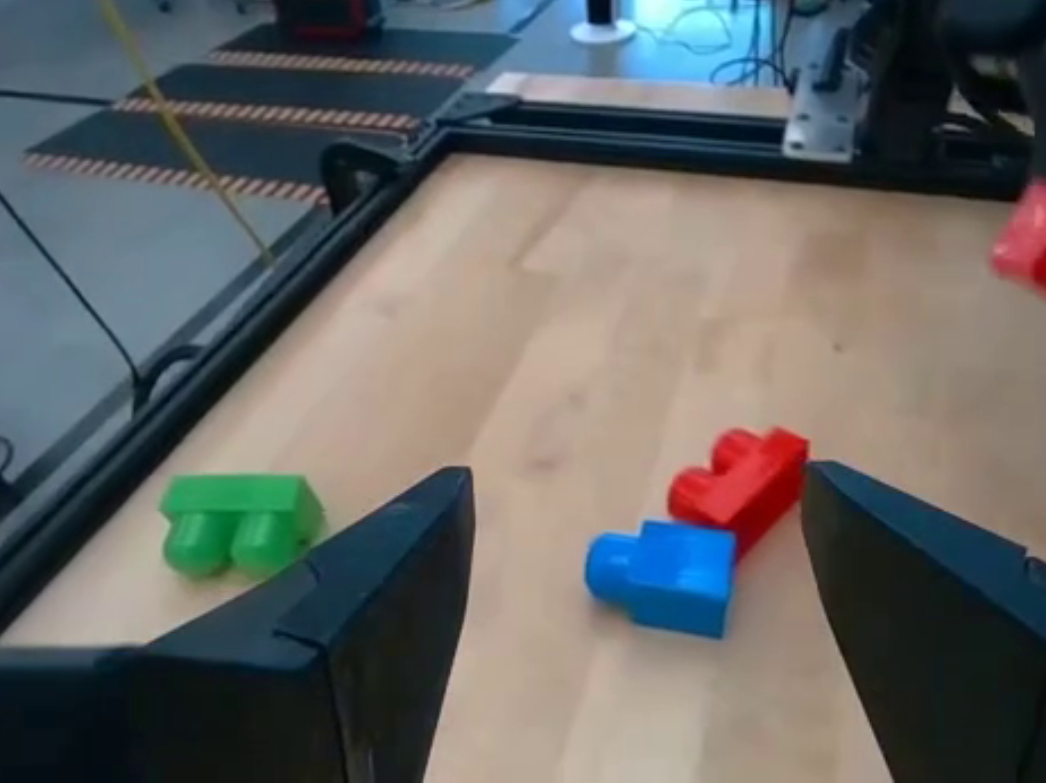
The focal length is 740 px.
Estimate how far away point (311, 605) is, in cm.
6.7
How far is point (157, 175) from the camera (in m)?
2.709
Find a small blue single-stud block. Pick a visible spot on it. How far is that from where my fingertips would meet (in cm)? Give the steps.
Where the fingertips would meet: at (637, 511), depth: about 11.0 cm
Small blue single-stud block: at (657, 571), depth: about 28.9 cm
Forward = object depth - fingertip depth = 28.9 - 11.0 = 17.9 cm
Right of the fingertips: about 2.4 cm
Down from the fingertips: about 5.5 cm
Total distance = sqrt(forward^2 + right^2 + down^2) = sqrt(17.9^2 + 2.4^2 + 5.5^2) = 18.9 cm
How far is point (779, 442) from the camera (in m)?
0.332
